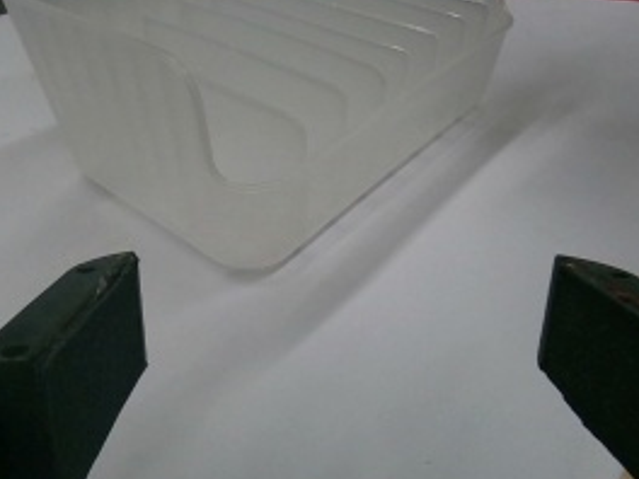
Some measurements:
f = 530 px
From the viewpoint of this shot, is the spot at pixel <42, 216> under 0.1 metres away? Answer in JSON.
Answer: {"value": false}
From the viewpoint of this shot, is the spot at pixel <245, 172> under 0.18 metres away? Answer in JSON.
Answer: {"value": false}
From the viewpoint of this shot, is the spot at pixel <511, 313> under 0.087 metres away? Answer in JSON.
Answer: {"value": false}
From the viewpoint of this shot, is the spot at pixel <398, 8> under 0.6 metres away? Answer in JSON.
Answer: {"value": true}
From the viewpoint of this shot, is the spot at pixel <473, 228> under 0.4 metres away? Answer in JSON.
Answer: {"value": true}
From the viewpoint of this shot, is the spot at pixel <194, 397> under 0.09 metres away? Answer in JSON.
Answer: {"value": false}
